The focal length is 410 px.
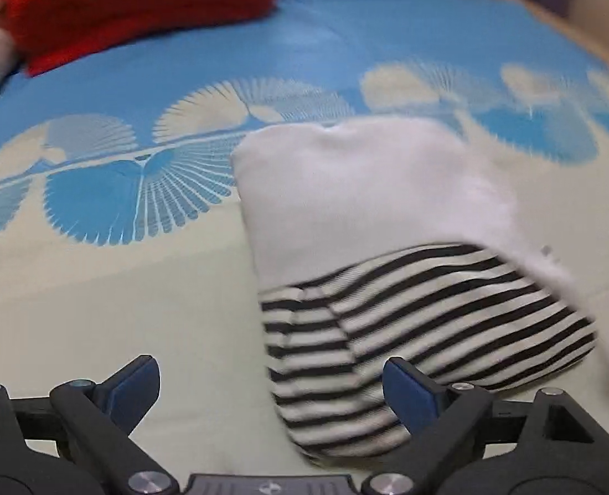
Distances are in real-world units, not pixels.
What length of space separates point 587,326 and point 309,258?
0.793ft

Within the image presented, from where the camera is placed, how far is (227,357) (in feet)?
1.00

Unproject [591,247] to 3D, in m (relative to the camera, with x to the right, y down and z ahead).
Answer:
(0.323, -0.004, 0.382)

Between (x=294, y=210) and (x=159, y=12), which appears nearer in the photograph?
(x=294, y=210)

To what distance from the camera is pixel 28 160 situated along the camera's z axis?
479mm

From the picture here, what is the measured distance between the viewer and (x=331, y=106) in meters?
0.56

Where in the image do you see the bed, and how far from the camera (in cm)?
(64,336), 31.0 cm

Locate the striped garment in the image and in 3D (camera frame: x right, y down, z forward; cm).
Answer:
(423, 315), at (7.9, 4.4, 26.2)

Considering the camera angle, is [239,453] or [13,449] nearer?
[13,449]

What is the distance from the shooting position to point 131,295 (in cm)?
34.1

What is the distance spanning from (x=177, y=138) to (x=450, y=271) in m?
0.38

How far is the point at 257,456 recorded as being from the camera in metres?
0.26

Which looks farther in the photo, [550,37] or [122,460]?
[550,37]

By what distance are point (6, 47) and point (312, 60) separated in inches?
25.13

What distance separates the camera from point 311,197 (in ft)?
1.01

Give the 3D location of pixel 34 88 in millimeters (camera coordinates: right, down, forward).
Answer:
(-515, -315, 631)

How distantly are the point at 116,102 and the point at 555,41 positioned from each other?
3.467ft

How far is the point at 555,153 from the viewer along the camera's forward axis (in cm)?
50.5

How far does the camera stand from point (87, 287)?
34.6 cm
